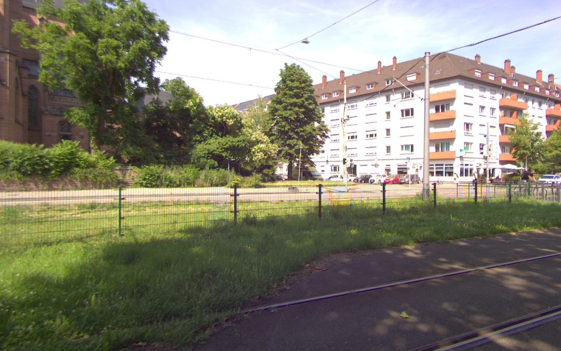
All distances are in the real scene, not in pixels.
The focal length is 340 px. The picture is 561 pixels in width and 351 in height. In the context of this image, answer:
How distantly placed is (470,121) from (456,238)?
51897 millimetres

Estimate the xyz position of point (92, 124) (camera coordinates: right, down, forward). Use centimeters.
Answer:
(-1771, -464, 3249)

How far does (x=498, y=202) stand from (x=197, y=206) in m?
12.7

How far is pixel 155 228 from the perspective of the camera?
797cm

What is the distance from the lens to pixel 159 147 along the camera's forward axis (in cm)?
3541

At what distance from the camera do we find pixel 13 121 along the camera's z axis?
33.6m

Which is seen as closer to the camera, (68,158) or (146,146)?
(68,158)

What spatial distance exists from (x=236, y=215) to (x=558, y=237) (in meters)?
8.20

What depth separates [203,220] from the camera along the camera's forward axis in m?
9.18

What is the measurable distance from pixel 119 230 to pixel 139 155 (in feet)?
93.8

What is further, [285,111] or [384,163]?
[384,163]

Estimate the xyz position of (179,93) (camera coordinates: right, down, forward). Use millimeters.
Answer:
(-10701, -8372, 36300)

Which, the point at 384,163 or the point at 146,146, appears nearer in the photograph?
the point at 146,146

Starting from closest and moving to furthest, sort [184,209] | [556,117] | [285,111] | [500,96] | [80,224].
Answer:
[80,224]
[184,209]
[285,111]
[500,96]
[556,117]

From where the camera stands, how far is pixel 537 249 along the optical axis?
638cm

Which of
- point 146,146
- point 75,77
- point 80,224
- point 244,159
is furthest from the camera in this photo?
point 244,159

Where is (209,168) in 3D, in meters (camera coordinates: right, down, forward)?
(-7.29, -0.69, 35.10)

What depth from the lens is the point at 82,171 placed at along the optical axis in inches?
1020

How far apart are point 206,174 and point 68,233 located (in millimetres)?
24917

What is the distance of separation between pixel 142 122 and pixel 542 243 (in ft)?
123

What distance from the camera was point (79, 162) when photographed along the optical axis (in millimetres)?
26053

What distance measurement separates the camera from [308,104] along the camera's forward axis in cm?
4576

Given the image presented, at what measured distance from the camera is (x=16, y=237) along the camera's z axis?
23.7 ft
